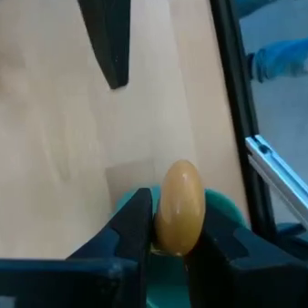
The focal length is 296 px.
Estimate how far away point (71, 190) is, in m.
0.268
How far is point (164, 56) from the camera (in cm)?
30.3
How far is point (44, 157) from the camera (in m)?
0.260
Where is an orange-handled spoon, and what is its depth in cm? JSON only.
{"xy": [179, 206], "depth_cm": 7.5}
